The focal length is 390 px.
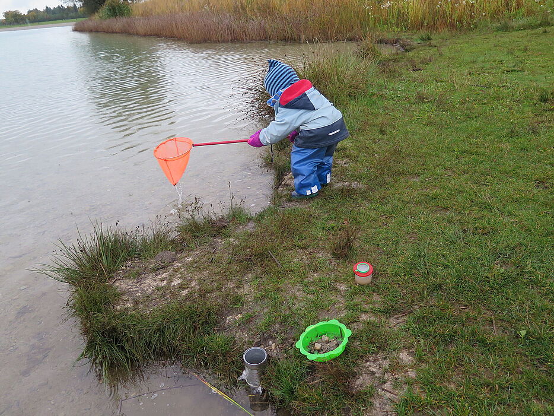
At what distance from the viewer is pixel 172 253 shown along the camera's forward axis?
3.84 metres

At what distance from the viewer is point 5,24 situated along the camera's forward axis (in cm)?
6612

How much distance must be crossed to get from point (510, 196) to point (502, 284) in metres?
1.33

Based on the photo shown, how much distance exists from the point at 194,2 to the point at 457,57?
64.6 feet

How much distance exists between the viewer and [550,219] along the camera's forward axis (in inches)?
133

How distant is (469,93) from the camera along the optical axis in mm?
6770

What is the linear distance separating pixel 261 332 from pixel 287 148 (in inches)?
153

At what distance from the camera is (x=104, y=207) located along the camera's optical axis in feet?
17.3

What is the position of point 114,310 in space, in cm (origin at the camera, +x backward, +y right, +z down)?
(-320, -132, 83)

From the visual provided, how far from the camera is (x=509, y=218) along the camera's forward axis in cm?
347

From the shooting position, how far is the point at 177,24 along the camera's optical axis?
21125mm

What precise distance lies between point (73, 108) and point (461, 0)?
12.0 m

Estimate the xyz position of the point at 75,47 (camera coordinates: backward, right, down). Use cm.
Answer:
(-2308, -1186, -944)

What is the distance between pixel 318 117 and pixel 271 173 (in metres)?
1.77

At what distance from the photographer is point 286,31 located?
15.5 metres

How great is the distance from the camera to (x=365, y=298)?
2.90 m

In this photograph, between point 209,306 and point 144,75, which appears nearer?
point 209,306

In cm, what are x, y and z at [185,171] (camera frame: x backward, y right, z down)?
(-613, -142, -57)

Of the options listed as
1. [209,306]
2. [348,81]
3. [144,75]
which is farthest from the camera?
[144,75]

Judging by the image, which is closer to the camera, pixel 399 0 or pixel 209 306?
pixel 209 306

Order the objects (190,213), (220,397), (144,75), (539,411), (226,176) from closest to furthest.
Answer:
(539,411)
(220,397)
(190,213)
(226,176)
(144,75)

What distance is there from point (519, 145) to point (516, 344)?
3.18 meters

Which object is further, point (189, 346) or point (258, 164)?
point (258, 164)
